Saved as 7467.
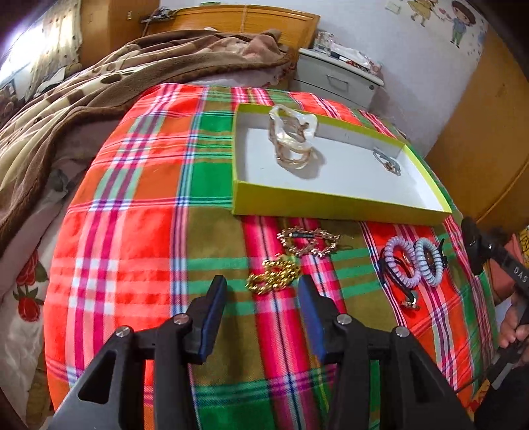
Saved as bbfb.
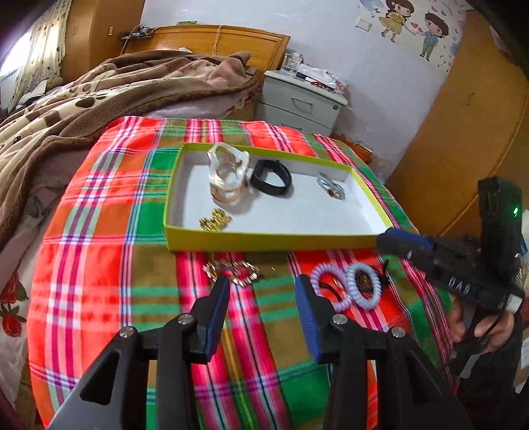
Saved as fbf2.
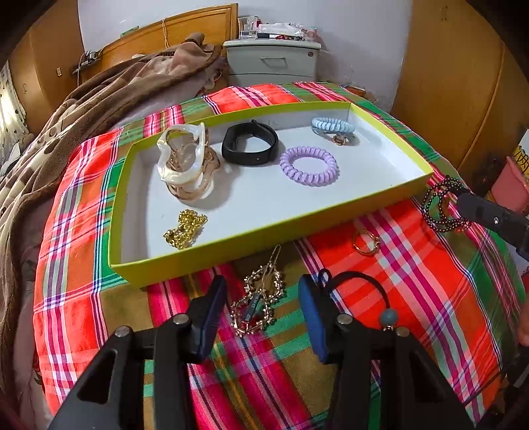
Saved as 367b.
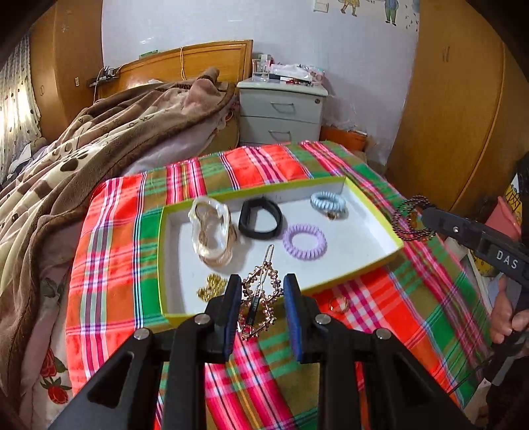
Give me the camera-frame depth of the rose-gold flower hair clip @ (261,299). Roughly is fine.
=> The picture puts the rose-gold flower hair clip @ (261,299) at a depth of 5in.
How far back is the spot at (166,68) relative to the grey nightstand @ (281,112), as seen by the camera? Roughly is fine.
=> The additional distance from the camera to the spot at (166,68), beyond the grey nightstand @ (281,112), is 7in.
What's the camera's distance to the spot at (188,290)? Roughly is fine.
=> The camera's distance to the spot at (188,290) comes out to 8in.
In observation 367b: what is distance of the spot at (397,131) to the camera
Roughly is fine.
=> The spot at (397,131) sits 43in from the camera.
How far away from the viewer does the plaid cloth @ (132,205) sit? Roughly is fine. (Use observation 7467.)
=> The camera sees the plaid cloth @ (132,205) at a depth of 6in.
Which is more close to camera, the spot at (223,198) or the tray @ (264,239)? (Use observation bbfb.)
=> Between the spot at (223,198) and the tray @ (264,239), the one that comes first in depth is the tray @ (264,239).
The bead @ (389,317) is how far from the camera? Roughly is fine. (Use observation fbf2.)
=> The distance from the camera to the bead @ (389,317) is 4in.
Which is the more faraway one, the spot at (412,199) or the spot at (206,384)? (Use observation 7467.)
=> In terms of distance to the camera, between the spot at (412,199) and the spot at (206,384) the larger belongs to the spot at (412,199).
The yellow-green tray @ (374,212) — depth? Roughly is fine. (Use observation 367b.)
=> The depth of the yellow-green tray @ (374,212) is 10in.
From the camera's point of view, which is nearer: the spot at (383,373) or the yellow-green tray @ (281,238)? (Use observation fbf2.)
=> Of the spot at (383,373) and the yellow-green tray @ (281,238), the camera is closer to the spot at (383,373).
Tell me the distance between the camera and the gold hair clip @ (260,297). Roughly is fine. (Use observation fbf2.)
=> The distance from the camera to the gold hair clip @ (260,297) is 5in.
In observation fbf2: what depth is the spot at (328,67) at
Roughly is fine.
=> Looking through the camera, the spot at (328,67) is about 32in away.
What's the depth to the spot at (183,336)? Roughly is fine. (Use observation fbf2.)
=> In camera coordinates, the spot at (183,336) has a depth of 3in.
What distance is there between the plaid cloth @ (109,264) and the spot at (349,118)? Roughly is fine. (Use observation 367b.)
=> In the real scene, the plaid cloth @ (109,264) and the spot at (349,118) are separated by 52in, point to point.
